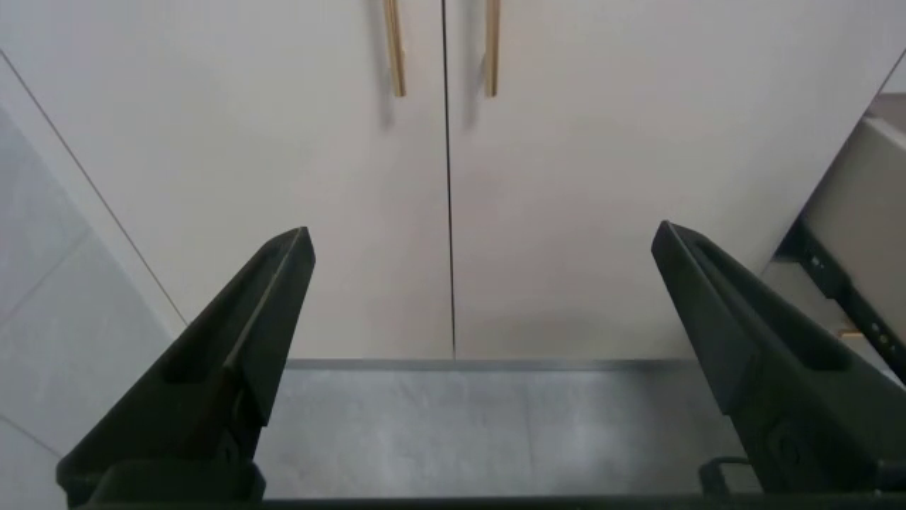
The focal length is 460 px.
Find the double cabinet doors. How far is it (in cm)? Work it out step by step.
Position in the image: (453, 170)
Endpoints: (91, 179), (818, 179)
Size in the image = 818 - 91 = 727 px
Actual size ≈ 69.7 cm
Depth = focal length · actual size / size in the image = 460 · 69.7 / 727 = 44.1 cm
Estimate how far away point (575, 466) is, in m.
0.648
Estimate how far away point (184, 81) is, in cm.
36.3
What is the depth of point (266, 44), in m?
0.344
